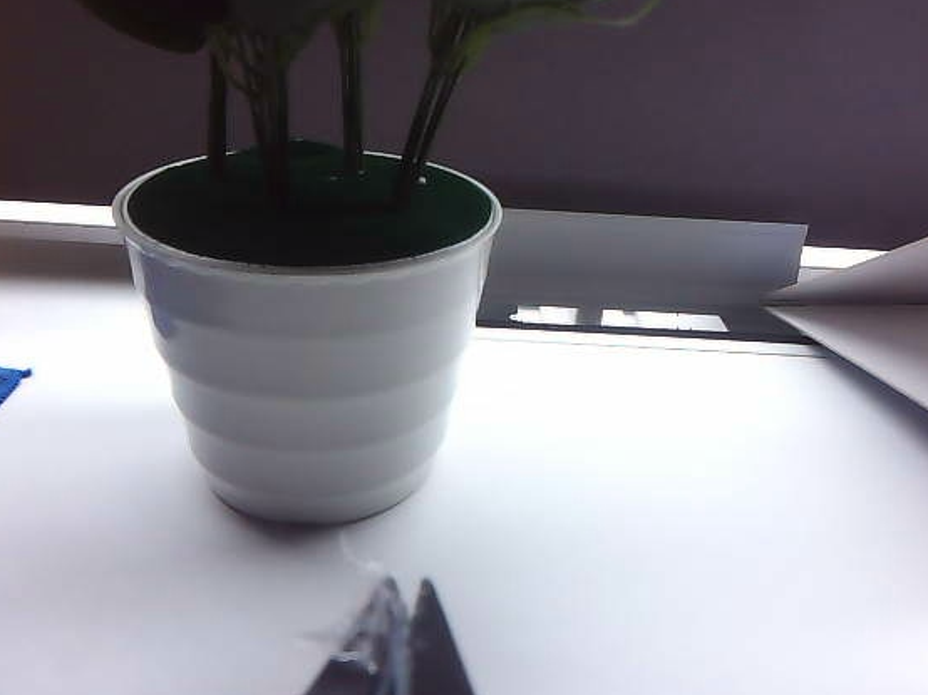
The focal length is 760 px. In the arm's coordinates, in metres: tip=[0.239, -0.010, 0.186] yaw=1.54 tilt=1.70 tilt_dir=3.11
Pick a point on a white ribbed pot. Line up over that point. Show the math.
White ribbed pot: pixel (322, 355)
Spot straight below the gripper: below the image
Gap right in the image ≈ -0.050 m
Gap up in the image ≈ 0.186 m
Image right, in the arm's axes = (cos(yaw), sin(yaw)) = (cos(1.54), sin(1.54)) = (0.031, 1.000)
Image up, in the arm's axes = (-sin(yaw), cos(yaw)) = (-1.000, 0.031)
Move = gap right · image right + gap up · image up = -0.050 · (0.031, 1.000) + 0.186 · (-1.000, 0.031) = (-0.188, -0.044) m
New position = tip + move = (0.239, -0.010) + (-0.188, -0.044) = (0.051, -0.054) m
Length of the move = √((-0.188)² + (-0.044)²) = 0.193 m
Lined up already (within 0.02 m)? 0.193 ≥ 0.02, so no
